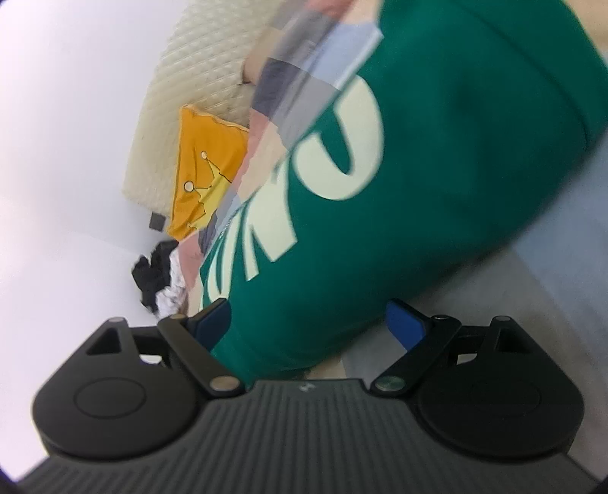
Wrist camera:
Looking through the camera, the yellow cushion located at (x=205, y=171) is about 40.1 in away.
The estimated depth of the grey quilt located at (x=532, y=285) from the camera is 4.5 in.
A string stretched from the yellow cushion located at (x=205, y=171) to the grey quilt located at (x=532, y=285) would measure 42.7 in.
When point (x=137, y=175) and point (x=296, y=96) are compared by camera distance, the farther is point (x=137, y=175).
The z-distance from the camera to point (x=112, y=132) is 41.6 in.
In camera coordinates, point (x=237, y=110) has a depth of 41.0 in.
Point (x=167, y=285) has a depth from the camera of 53.2 in.
